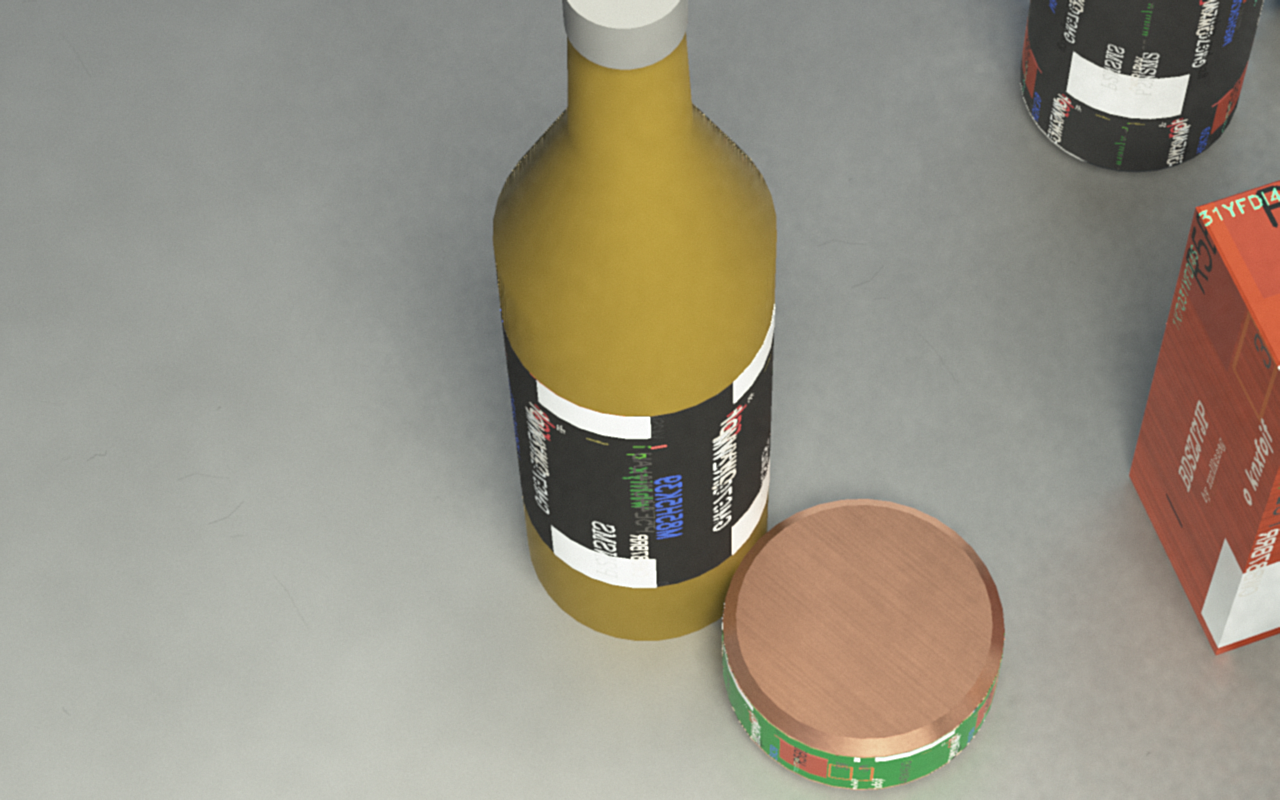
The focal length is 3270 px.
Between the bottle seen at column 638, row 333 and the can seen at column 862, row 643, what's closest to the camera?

the bottle

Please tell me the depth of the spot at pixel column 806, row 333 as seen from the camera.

around 106.8 cm

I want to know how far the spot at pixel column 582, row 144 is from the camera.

around 81.5 cm

